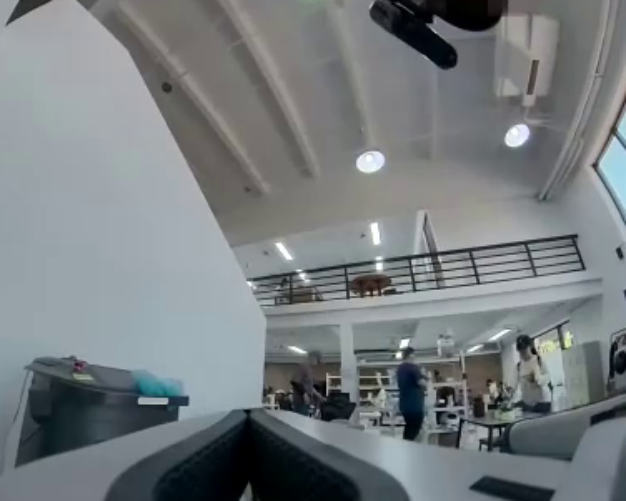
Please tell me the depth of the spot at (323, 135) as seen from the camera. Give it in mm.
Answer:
5661 millimetres
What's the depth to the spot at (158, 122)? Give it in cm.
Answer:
198.9 centimetres
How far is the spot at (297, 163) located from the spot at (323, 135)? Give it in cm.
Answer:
95.0 centimetres
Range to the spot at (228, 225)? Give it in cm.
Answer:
664.1 centimetres
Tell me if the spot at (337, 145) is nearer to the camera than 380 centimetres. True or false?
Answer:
false
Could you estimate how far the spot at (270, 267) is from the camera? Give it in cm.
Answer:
771.4 centimetres
